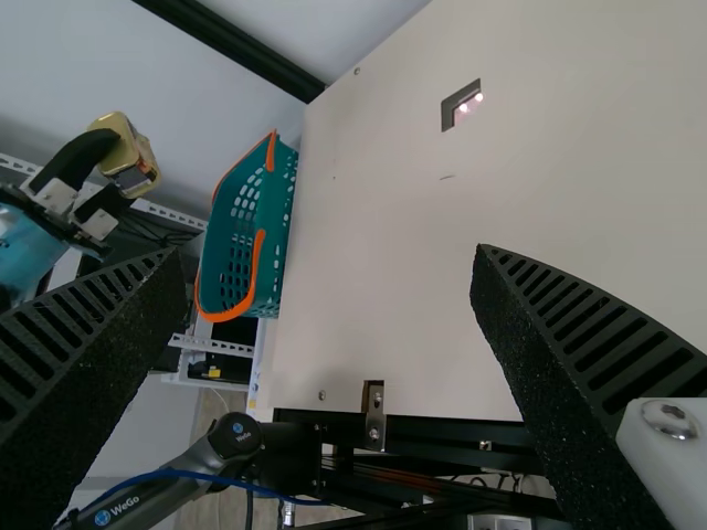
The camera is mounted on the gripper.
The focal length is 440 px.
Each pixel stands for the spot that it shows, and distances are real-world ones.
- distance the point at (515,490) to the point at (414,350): 17.5 cm
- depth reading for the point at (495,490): 40.3 cm
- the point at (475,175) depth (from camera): 50.6 cm
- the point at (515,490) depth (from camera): 39.1 cm
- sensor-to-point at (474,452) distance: 41.7 cm
